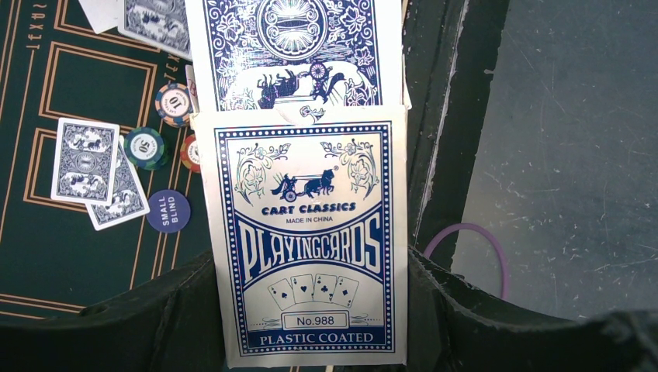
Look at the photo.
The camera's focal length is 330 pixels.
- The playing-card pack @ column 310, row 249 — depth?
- Around 101 millimeters.
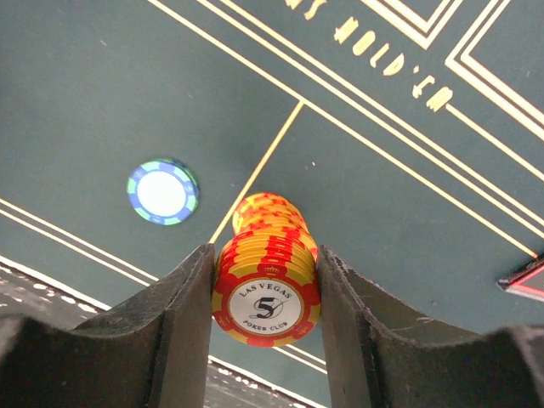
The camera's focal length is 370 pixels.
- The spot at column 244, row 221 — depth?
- Around 207 millimeters.
